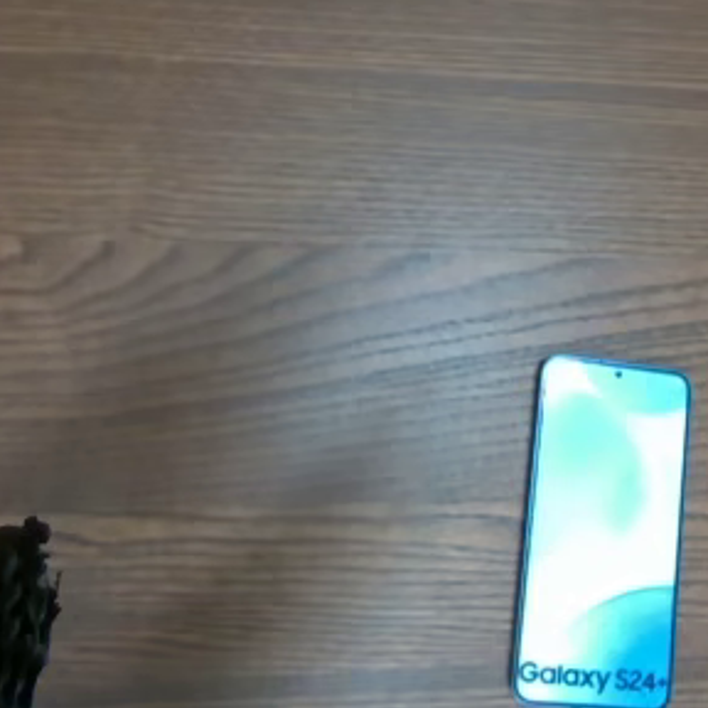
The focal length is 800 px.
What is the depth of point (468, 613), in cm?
36.7
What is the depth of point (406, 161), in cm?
39.6
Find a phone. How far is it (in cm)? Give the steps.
Location: (613, 416)
Opposite edges: (527, 528), (679, 540)
Apparent size = sqrt((679 - 527)^2 + (540 - 528)^2) = 152 px
Physical size: about 7.4 cm
Depth = focal length * physical size / apparent size = 800 * 7.4 / 152 = 38.9 cm
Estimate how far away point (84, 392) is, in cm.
35.5
